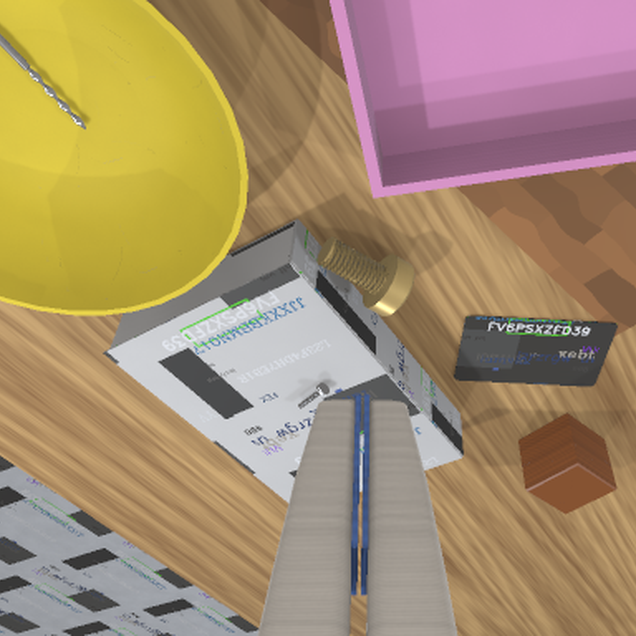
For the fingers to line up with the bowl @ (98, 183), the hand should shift 12.9 centimeters to the left.
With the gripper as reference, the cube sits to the right.
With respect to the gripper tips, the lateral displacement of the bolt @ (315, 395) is 3.1 centimeters to the left.
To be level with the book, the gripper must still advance 18.1 centimeters.
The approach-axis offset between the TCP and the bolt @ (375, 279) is 19.2 centimeters.
